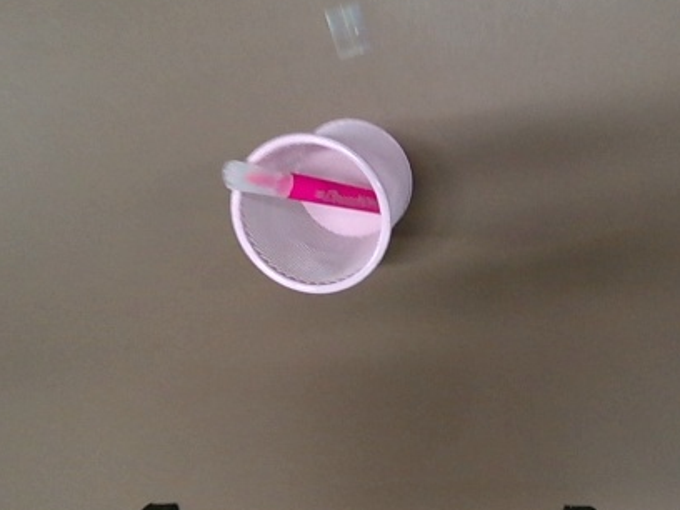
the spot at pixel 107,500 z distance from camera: 60.1 centimeters
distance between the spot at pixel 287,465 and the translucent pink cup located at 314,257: 21.5 centimeters
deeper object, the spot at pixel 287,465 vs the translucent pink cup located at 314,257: the spot at pixel 287,465
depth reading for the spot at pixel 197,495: 57.2 centimeters
